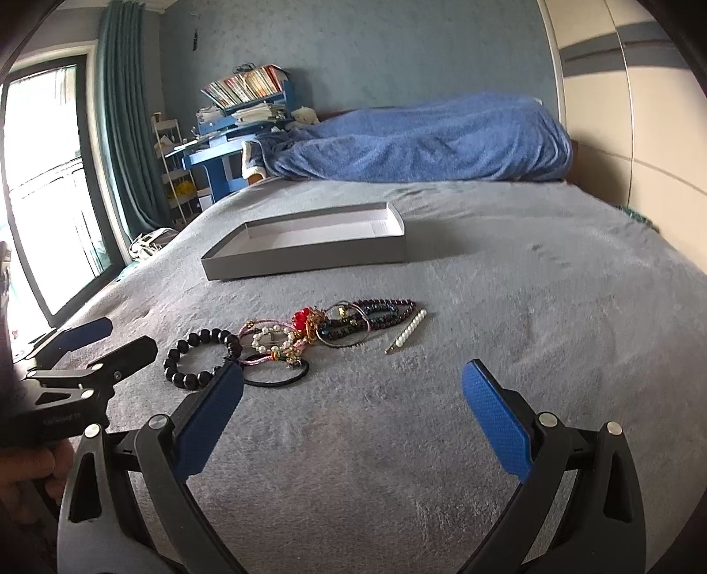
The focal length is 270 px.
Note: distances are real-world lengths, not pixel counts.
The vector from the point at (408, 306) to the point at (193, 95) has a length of 2465 mm.
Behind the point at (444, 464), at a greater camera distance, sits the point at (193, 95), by 1406 mm.
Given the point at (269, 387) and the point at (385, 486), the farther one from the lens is the point at (269, 387).
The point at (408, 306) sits 268 mm from the camera.
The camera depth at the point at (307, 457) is 142 mm.
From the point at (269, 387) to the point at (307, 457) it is 71 mm.
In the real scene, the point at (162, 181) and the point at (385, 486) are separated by 2448 mm, point to point.
